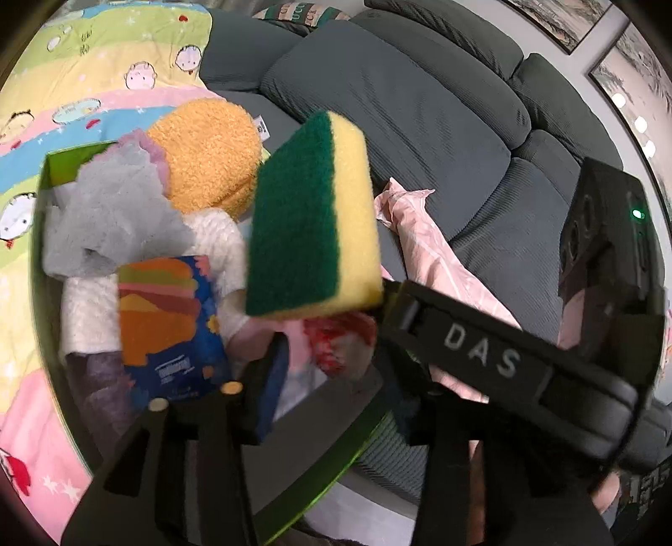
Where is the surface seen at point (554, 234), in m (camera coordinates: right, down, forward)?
(0.556, -0.105, 0.477)

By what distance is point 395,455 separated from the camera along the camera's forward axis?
0.25 m

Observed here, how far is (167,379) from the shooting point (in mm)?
87

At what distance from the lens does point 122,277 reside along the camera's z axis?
94 mm

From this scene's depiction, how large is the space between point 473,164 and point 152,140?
62.7cm

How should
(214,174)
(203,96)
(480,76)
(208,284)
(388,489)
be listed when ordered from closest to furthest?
(208,284)
(214,174)
(388,489)
(203,96)
(480,76)

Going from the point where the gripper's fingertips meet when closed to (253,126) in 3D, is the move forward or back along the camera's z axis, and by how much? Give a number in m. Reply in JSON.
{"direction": "forward", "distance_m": 0.054}

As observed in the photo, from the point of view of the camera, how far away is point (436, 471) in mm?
44

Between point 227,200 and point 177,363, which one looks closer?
point 177,363

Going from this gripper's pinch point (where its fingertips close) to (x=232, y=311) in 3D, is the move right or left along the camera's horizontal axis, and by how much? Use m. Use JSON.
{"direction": "left", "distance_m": 0.054}

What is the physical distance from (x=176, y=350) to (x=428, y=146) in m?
0.60

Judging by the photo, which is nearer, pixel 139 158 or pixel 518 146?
pixel 139 158

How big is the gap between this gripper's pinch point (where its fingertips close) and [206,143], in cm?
17.4

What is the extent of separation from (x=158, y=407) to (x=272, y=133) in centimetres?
52.6

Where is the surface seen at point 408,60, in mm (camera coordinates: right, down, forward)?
(200, -595, 509)

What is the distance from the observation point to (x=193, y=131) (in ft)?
0.50

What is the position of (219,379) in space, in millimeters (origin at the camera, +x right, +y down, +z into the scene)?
(-52, 47, 99)

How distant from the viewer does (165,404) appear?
0.206 ft

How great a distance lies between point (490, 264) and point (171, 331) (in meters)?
0.66

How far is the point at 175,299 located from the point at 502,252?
66.4cm

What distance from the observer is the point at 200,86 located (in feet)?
1.34

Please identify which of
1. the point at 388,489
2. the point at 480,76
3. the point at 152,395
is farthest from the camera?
the point at 480,76

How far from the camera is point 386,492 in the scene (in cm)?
25.5

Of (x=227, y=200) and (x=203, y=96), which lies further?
(x=203, y=96)

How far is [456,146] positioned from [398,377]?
23.97 inches

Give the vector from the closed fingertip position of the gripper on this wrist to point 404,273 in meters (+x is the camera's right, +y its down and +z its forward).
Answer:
(0.110, -0.038, 0.278)

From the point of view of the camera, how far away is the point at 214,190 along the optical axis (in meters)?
0.18
